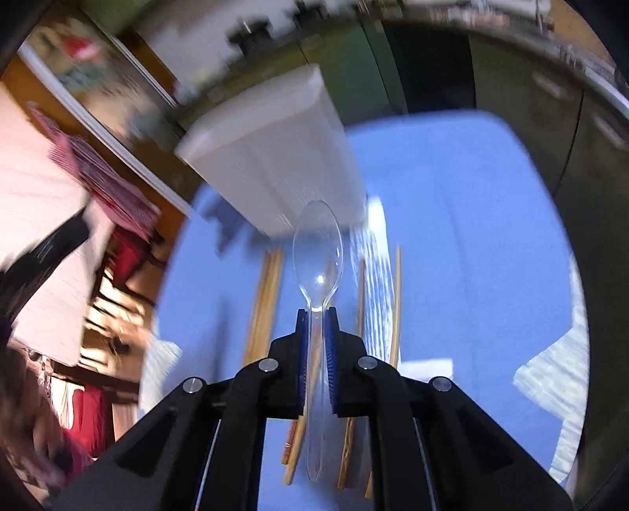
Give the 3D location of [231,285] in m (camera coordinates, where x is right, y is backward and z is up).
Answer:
(-0.102, -0.292, -0.033)

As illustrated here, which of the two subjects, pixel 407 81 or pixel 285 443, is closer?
pixel 285 443

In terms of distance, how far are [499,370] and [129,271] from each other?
1.67 meters

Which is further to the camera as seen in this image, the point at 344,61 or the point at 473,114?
the point at 344,61

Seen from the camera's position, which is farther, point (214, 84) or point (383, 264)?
point (214, 84)

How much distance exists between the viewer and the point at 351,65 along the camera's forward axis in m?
1.11

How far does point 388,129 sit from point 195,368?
421 millimetres

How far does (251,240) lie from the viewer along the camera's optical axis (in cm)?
31.4

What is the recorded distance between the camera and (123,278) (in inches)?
46.29

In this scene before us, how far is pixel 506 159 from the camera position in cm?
20.3

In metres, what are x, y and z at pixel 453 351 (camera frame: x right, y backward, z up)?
(0.110, -0.157, -0.072)

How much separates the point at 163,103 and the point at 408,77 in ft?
4.89

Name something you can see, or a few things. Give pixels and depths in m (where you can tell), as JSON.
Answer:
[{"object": "white plastic bin", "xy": [274, 165], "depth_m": 0.188}, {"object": "chopsticks", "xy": [267, 298], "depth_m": 0.256}, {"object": "blue cloth", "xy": [471, 235], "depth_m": 0.191}, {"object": "clear spoon", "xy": [317, 251]}]

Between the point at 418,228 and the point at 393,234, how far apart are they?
0.088 ft

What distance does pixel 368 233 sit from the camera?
242mm

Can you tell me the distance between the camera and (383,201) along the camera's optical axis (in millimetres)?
253

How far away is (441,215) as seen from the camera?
214mm

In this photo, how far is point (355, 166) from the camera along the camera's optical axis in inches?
7.47
